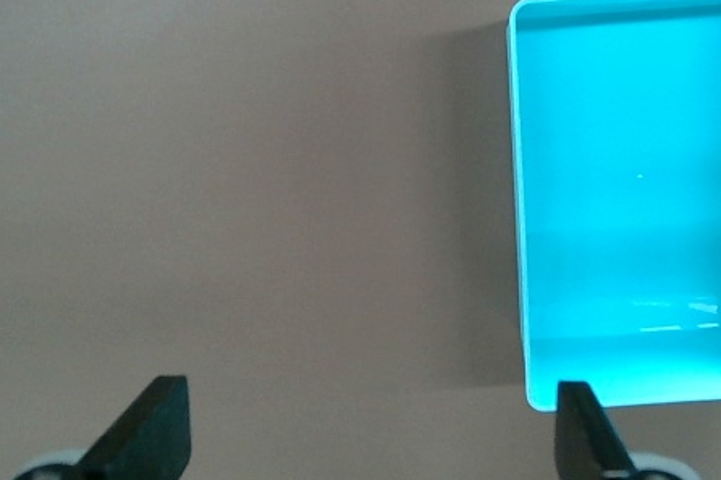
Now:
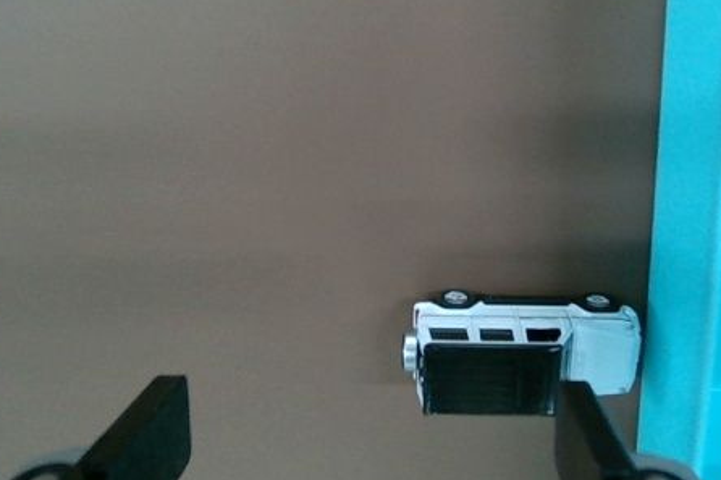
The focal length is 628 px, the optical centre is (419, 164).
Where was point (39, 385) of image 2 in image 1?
[139, 310]
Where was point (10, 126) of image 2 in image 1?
[122, 141]
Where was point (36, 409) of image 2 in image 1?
[137, 327]
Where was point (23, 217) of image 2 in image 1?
[129, 198]
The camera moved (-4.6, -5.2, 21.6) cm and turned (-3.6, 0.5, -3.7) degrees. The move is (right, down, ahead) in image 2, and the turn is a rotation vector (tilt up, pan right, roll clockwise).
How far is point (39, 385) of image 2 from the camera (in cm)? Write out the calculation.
Match in image 1: (139, 310)
Lens distortion: small
Corrected for the turn = (139, 310) rotated by (3.6, -0.5, 3.7) degrees = (128, 251)
Shift in y = 251 - 385 = -134 px
Pixels from centre = 251 - 164 = 87 px
Depth = (focal length * move down - pixels from centre * move ahead) / shift = (628 * (-5.2) - 87 * 21.6) / (-134) = (-3265.6 - 1879.2) / (-134) = -5144.8 / (-134) = 38.4 cm
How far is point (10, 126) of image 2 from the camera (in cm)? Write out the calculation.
Match in image 1: (122, 141)
Lens distortion: small
Corrected for the turn = (122, 141) rotated by (3.6, -0.5, 3.7) degrees = (117, 82)
Shift in x = 117 - 10 = 107 px
Pixels from centre = 117 - 419 = -302 px
Depth = (focal length * move right - pixels from centre * move ahead) / shift = (628 * (-4.6) - (-302) * 21.6) / 107 = (-2888.8 - (-6523.2)) / 107 = 3634.4 / 107 = 34.0 cm
